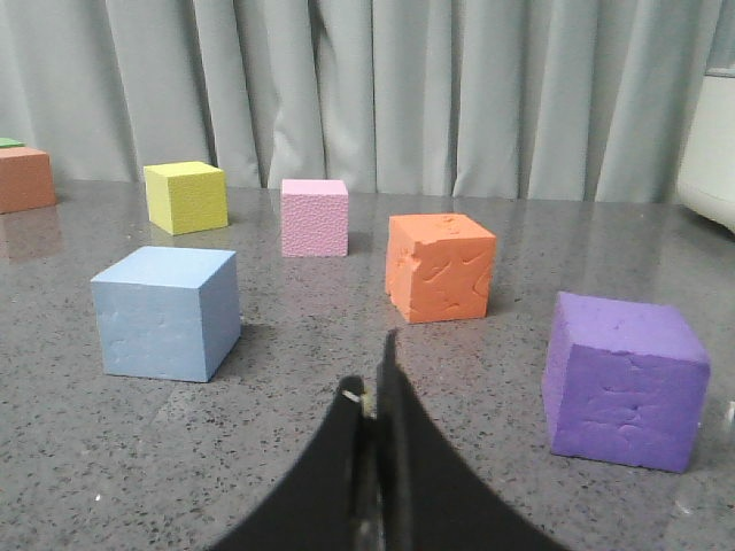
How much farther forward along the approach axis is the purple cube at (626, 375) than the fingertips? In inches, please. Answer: Something like 4.7 in.
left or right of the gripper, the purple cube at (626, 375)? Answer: right
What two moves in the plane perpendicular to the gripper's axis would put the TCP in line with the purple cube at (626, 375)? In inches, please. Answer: You'd move 4.4 in right and 2.5 in down.
